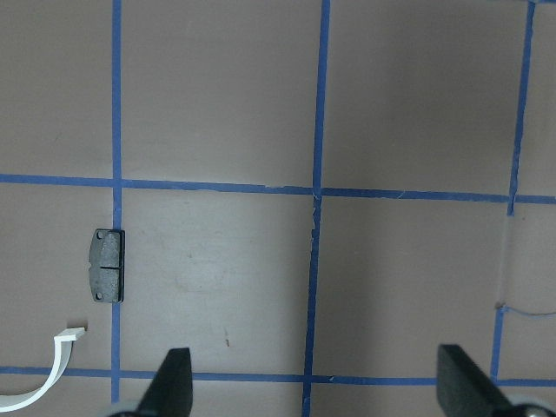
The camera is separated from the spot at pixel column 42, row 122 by 0.471 meters.
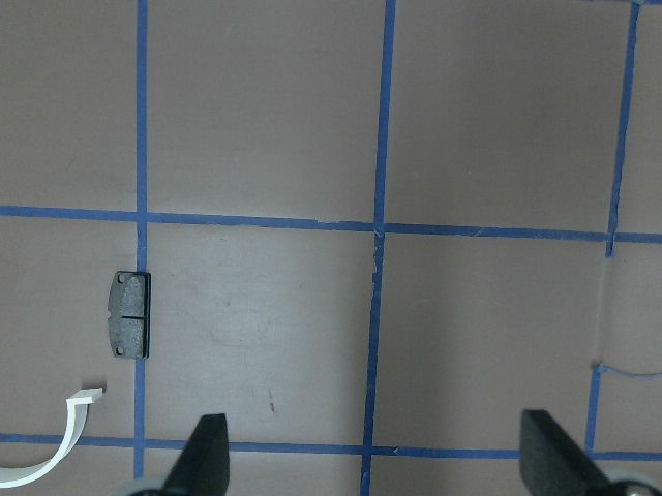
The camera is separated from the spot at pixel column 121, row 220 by 0.487 meters.
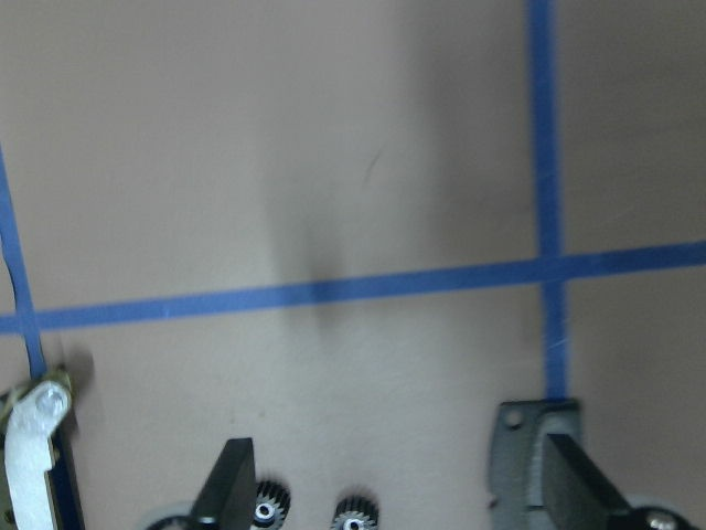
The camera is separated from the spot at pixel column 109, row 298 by 0.250 meters.
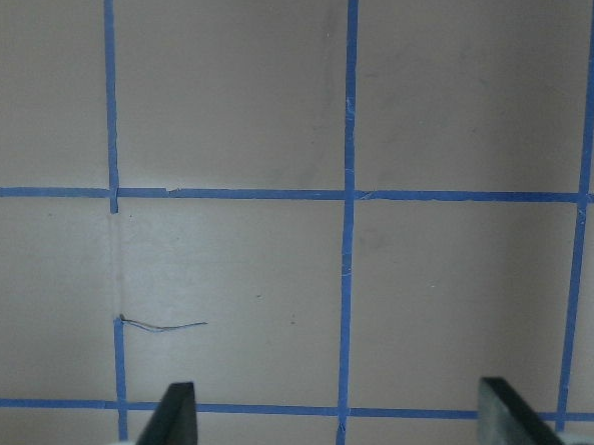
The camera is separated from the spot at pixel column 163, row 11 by 0.457 meters.
